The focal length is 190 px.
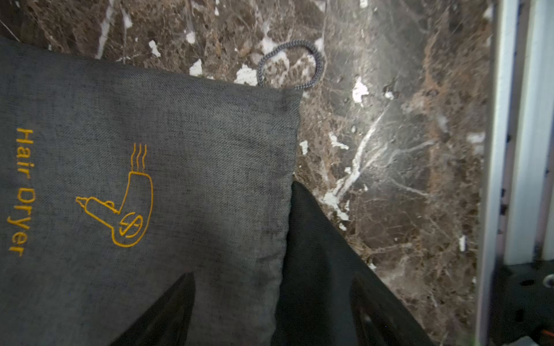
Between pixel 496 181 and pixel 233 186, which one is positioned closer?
pixel 233 186

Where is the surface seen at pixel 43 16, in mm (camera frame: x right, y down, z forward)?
(-174, -112, 148)

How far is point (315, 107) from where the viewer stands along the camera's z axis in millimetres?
151

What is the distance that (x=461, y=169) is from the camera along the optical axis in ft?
0.513

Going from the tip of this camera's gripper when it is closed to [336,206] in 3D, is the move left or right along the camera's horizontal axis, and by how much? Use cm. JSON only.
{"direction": "right", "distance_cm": 5.8}

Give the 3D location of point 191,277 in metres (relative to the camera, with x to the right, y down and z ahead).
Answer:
(-0.037, 0.046, 0.091)

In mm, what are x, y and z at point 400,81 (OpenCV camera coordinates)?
(95, -63, 142)

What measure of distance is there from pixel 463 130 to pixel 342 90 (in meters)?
0.098

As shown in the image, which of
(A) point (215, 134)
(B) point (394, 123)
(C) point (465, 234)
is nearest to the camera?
(A) point (215, 134)

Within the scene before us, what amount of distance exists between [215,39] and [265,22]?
3.8 cm

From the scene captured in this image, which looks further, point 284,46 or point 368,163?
point 368,163

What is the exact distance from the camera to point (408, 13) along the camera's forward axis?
131 millimetres

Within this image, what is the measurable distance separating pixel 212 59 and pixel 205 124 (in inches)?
2.15

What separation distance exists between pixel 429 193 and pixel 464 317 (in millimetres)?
137

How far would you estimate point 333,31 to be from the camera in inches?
5.40

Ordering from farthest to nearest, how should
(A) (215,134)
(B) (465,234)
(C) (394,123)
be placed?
(B) (465,234) → (C) (394,123) → (A) (215,134)

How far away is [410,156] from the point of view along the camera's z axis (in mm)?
156

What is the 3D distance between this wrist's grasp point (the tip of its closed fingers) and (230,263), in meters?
0.037

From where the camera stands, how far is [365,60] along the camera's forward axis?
0.141 meters

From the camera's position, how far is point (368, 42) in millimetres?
137

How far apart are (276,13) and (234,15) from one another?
0.098 ft

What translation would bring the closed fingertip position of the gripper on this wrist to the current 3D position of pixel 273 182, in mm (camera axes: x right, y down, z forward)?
(2, -44, 33)

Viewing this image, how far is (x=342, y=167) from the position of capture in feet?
0.533

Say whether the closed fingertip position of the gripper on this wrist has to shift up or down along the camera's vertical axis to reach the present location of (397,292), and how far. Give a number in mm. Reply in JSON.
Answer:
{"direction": "down", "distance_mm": 61}

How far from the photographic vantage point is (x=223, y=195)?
13.6cm

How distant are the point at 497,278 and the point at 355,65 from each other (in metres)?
0.224

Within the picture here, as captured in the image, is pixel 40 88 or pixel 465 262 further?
pixel 465 262
